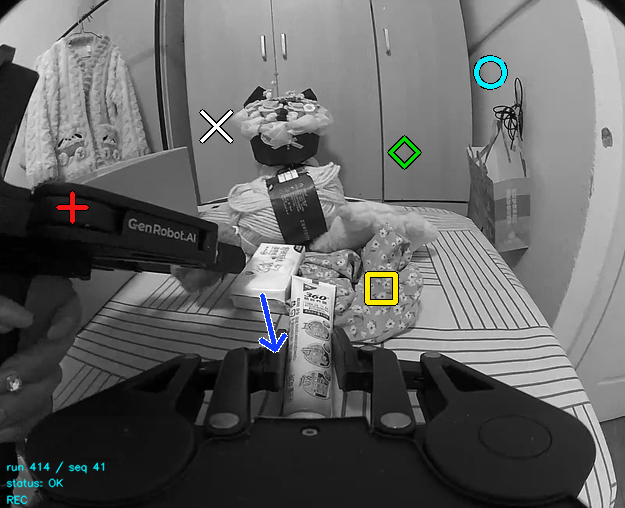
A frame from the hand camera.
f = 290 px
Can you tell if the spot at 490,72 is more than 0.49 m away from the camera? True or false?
true
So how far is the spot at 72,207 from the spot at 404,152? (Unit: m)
1.032
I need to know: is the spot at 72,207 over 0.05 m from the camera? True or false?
true
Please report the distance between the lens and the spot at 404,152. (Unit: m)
0.926
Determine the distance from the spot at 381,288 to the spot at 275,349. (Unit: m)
0.105
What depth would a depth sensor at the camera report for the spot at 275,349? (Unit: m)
0.108
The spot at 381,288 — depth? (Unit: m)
0.192
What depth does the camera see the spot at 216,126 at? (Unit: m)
0.938
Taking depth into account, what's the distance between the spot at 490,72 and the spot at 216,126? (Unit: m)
0.992
